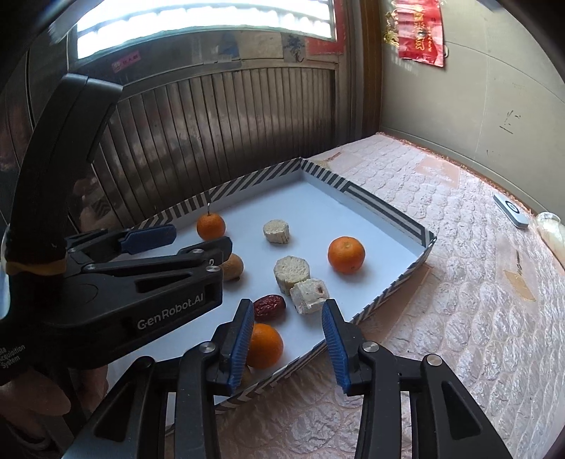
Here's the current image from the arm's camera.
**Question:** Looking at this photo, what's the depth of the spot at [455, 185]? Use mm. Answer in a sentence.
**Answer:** The estimated depth of the spot at [455, 185] from the camera is 316mm.

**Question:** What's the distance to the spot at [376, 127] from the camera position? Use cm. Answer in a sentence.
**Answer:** The spot at [376, 127] appears at a camera distance of 65.9cm.

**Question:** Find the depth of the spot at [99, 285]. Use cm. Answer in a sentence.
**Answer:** From the viewpoint of this photo, the spot at [99, 285] is 5.8cm away.

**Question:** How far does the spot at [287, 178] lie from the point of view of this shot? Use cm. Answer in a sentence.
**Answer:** The range from the camera to the spot at [287, 178] is 31.3cm.

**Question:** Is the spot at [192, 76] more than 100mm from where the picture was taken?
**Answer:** yes

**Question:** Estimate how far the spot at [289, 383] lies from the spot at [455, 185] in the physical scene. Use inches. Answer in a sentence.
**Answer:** The vector from the spot at [455, 185] to the spot at [289, 383] has a length of 17.3in.

